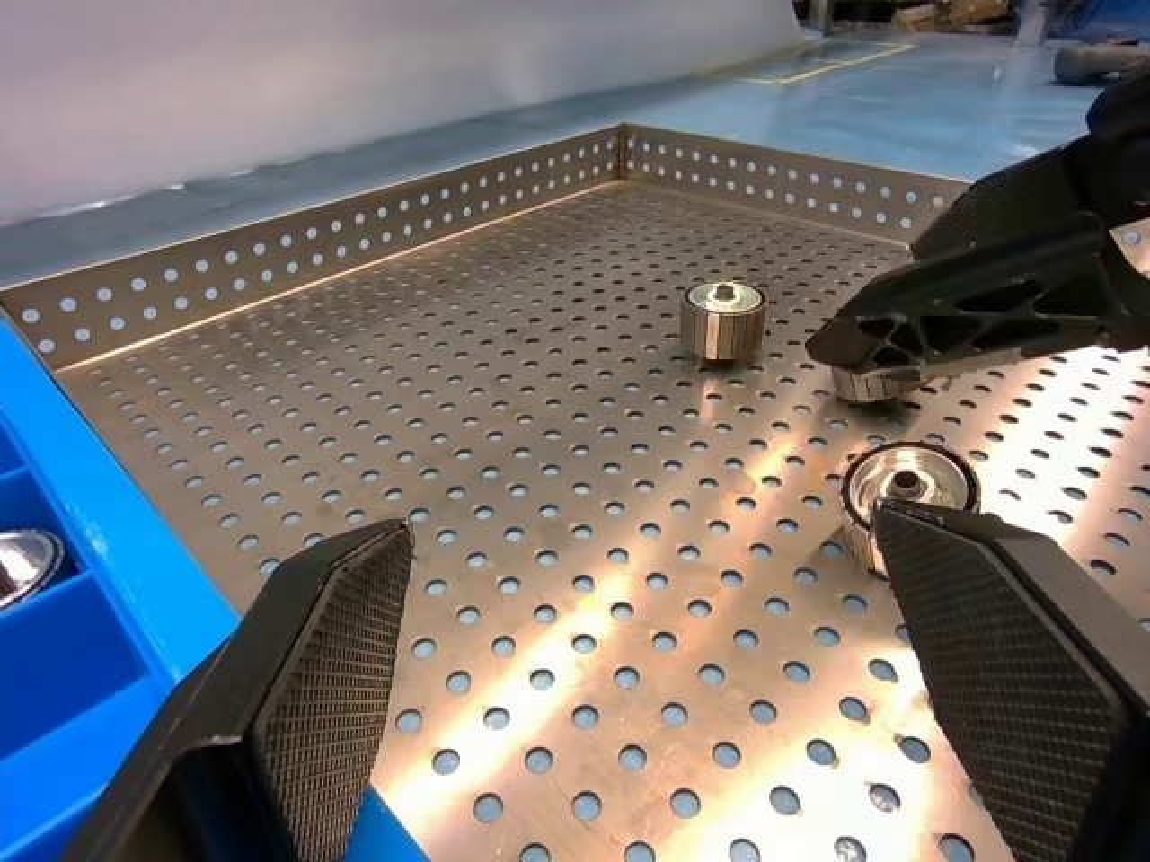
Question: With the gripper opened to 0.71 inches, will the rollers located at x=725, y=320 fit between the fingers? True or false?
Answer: False

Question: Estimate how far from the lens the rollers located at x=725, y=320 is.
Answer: 11.4 inches

